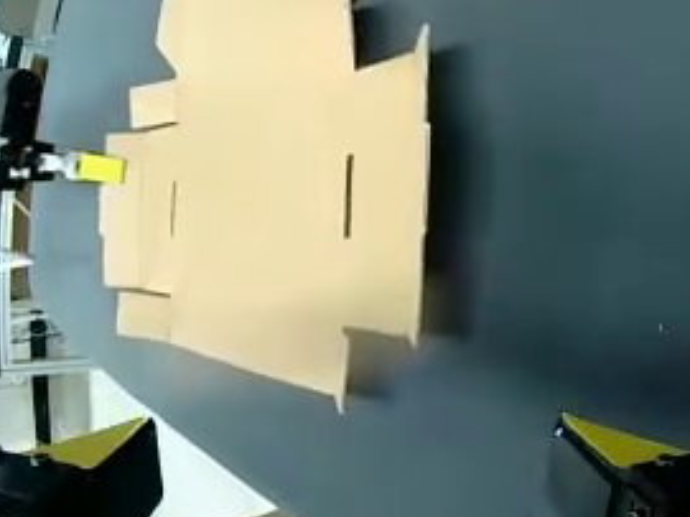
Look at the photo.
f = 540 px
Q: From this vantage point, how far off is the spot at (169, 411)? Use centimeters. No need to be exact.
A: roughly 42 cm
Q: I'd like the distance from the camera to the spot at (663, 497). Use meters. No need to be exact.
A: roughly 0.06 m
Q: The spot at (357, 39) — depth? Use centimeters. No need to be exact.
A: roughly 28 cm
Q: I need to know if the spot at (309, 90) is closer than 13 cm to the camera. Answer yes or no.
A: no
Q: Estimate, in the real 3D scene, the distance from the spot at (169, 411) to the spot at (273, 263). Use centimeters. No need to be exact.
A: roughly 19 cm
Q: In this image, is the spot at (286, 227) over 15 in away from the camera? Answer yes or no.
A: no
